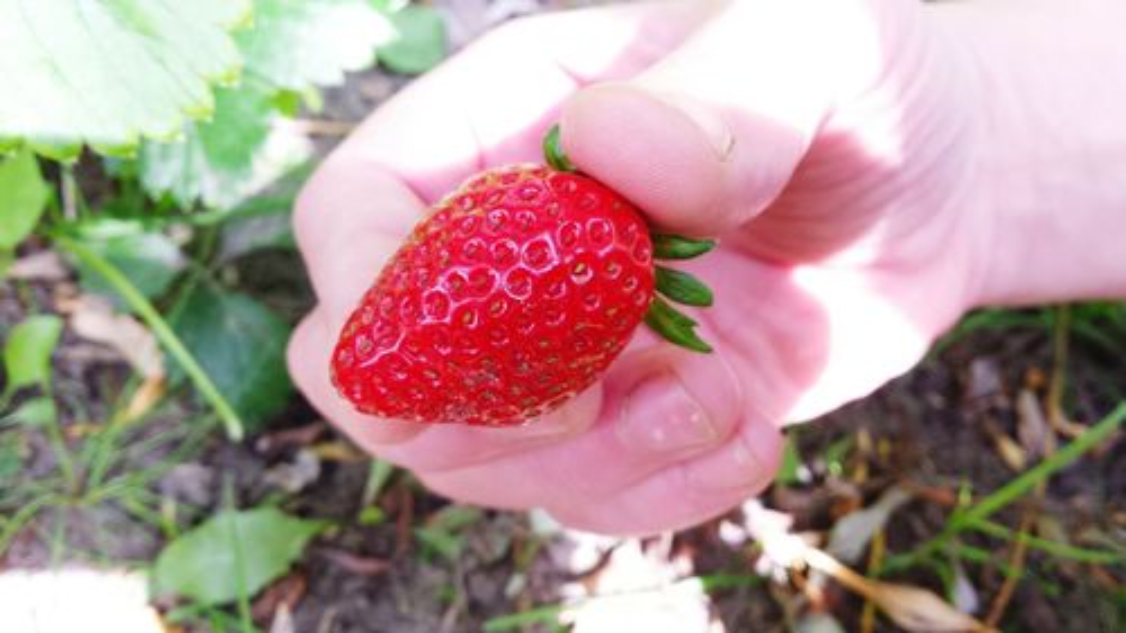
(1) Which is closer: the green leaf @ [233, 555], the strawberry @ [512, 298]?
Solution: the strawberry
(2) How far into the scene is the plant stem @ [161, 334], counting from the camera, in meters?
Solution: roughly 0.374 m
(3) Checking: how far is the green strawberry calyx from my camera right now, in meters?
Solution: roughly 0.271 m
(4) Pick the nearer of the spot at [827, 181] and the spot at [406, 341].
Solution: the spot at [406, 341]
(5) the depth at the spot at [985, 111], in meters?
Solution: roughly 0.366 m
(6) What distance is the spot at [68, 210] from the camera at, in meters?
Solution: roughly 0.391 m
